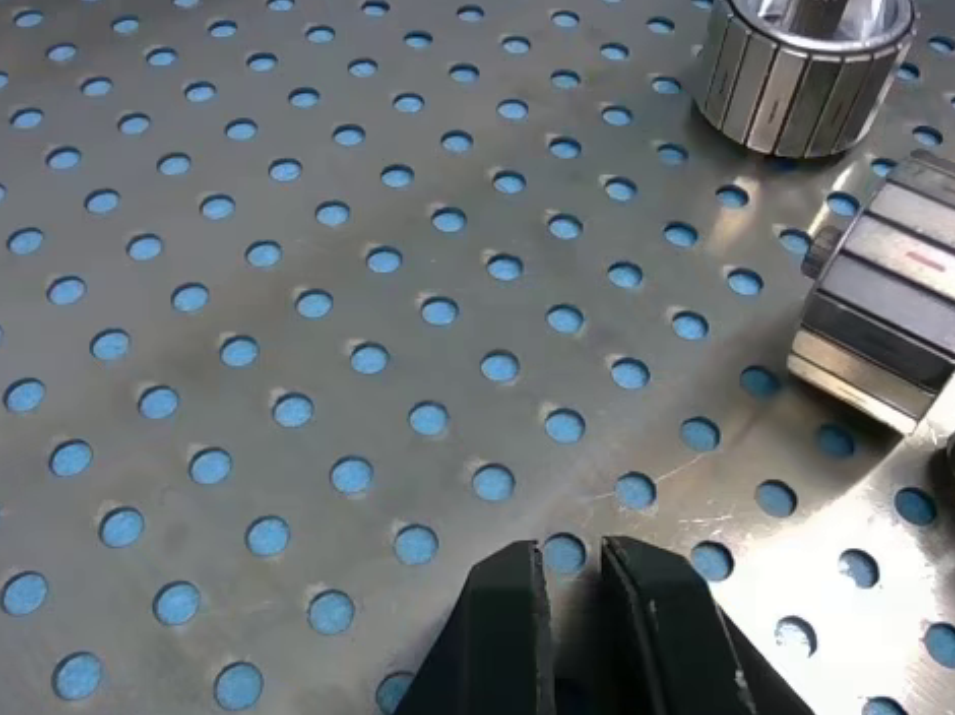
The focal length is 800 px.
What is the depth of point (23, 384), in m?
0.130
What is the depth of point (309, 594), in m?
0.112
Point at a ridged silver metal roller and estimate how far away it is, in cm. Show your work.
Position in the image: (809, 39)
Edge pixels: (709, 33), (892, 76)
Apparent span = √((892 - 709)² + (76 - 33)²) = 188 px
True span ≈ 3.5 cm
Depth = focal length × true span / apparent span = 800 × 3.5 / 188 = 14.9 cm
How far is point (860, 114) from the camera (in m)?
0.152
